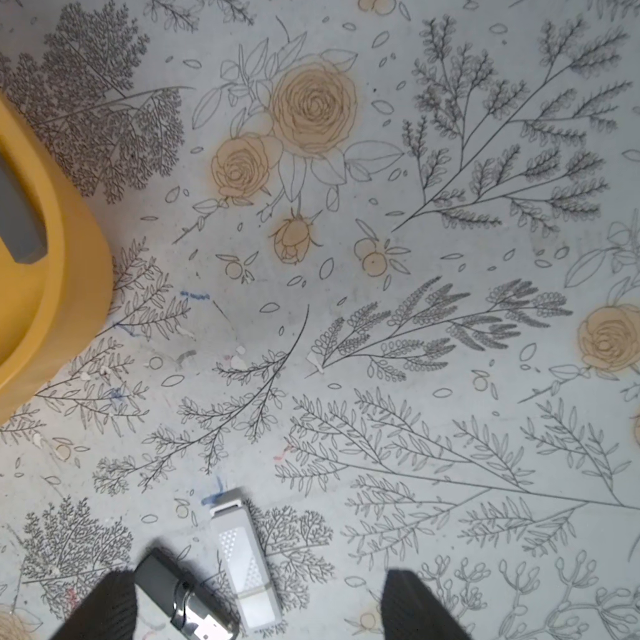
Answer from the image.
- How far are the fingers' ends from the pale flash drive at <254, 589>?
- 4 inches
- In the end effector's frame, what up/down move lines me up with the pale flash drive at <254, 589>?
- down: 3 inches
